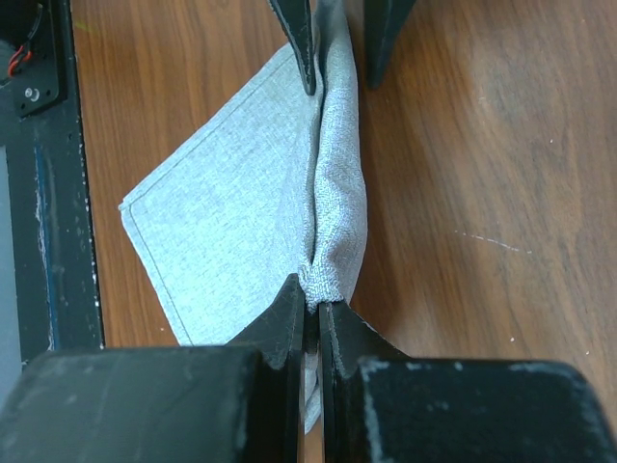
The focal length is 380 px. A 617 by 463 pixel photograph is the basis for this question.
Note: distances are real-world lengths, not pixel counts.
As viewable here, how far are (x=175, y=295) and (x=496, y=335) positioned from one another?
0.241 m

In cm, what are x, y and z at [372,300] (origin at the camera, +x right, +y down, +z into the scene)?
(3.8, 4.2, 25.4)

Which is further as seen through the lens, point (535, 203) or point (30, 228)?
point (30, 228)

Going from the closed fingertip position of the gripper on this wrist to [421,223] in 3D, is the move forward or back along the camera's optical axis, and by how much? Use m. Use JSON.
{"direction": "forward", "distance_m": 0.096}

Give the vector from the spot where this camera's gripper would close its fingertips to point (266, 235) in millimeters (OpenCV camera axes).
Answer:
(-35, -19, 133)

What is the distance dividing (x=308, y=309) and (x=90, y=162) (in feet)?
1.136

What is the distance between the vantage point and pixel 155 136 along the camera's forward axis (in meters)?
0.337

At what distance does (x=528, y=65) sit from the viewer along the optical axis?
0.226m

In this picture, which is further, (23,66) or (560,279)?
(23,66)

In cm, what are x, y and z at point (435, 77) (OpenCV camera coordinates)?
(7.8, -10.5, 24.7)

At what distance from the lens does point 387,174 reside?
10.06 inches

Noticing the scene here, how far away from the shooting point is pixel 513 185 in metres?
0.226

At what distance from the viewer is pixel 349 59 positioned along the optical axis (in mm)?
217

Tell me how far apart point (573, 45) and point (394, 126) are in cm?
11.0

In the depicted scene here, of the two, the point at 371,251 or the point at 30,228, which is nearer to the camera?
the point at 371,251

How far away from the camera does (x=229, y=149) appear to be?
300 millimetres

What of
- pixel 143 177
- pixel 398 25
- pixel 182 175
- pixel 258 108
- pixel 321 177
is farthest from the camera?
pixel 143 177

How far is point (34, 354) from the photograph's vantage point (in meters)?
0.376

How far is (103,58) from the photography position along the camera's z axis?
36.9 centimetres

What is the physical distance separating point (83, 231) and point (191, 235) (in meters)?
0.135

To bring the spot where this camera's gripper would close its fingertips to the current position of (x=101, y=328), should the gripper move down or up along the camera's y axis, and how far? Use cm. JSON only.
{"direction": "down", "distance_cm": 6.6}

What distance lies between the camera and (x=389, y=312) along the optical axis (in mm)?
250

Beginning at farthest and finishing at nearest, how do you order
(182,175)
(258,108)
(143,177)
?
(143,177) → (182,175) → (258,108)

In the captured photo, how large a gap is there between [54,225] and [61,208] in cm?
1.8

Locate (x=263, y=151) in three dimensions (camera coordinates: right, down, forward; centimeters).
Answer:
(-4.0, -6.5, 28.8)

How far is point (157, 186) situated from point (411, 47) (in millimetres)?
230

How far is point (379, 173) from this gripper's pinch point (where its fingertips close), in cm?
13.2
